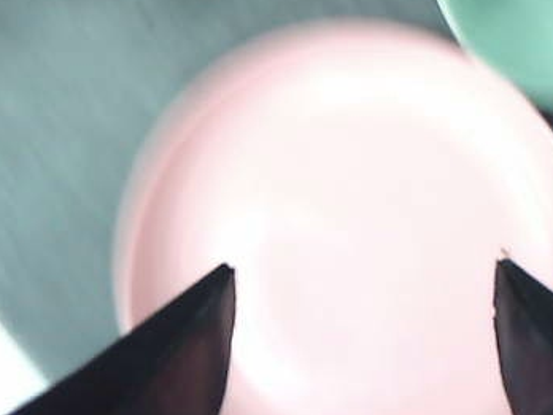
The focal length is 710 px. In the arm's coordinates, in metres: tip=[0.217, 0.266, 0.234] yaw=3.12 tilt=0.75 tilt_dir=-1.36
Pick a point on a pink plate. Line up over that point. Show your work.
Pink plate: pixel (364, 244)
Going straight down, the gripper lands at: (454, 345)
Offset right in the picture ≈ -0.040 m
Offset up in the picture ≈ 0.043 m
Picture right, in the arm's axes = (cos(yaw), sin(yaw)) = (cos(3.12), sin(3.12)) = (-1.000, 0.022)
Picture up, in the arm's axes = (-sin(yaw), cos(yaw)) = (-0.022, -1.000)
Move = offset right · picture right + offset up · picture up = -0.040 · (-1.000, 0.022) + 0.043 · (-0.022, -1.000) = (0.039, -0.044) m
Goal = tip + move = (0.217, 0.266) + (0.039, -0.044) = (0.256, 0.222) m
Distance to move = √(0.039² + (-0.044)²) = 0.059 m
Lined up before moving (within 0.02 m)? 0.059 ≥ 0.02, so no
